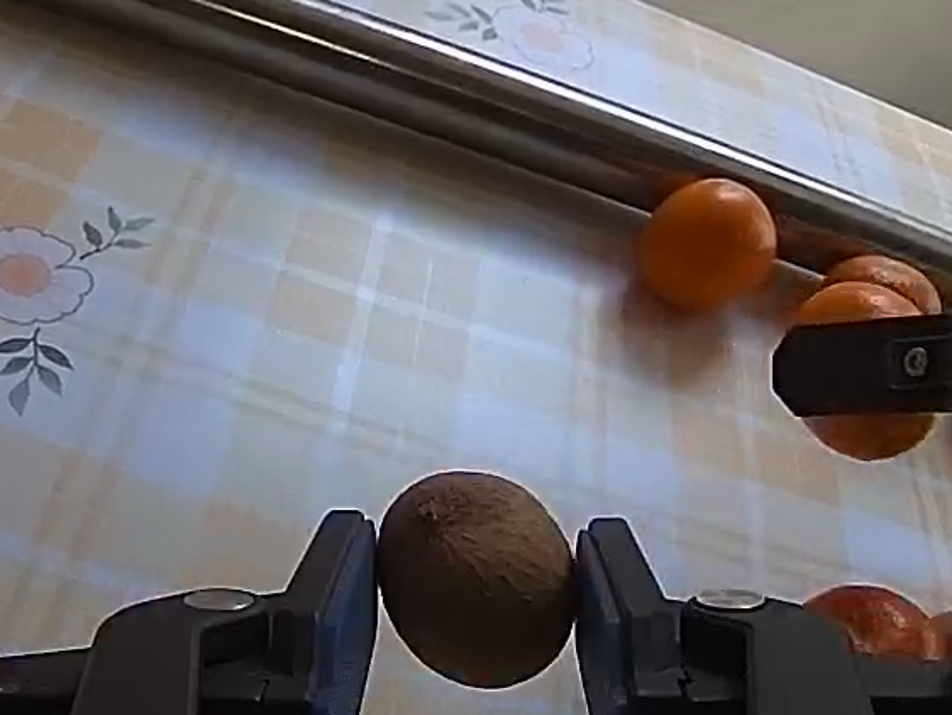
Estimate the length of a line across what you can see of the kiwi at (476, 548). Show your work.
True span: about 2.4 cm
Opposite edges: (476, 473), (476, 687)
Apparent span = 687 - 473 = 214 px
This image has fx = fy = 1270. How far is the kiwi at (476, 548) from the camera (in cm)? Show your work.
Depth = focal length * true span / apparent span = 1270 * 2.4 / 214 = 14.2 cm
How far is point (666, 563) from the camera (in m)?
0.278
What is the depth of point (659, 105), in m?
0.439
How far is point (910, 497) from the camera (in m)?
0.326
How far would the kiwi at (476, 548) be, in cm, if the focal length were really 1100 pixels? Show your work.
Depth = focal length * true span / apparent span = 1100 * 2.4 / 214 = 12.3 cm
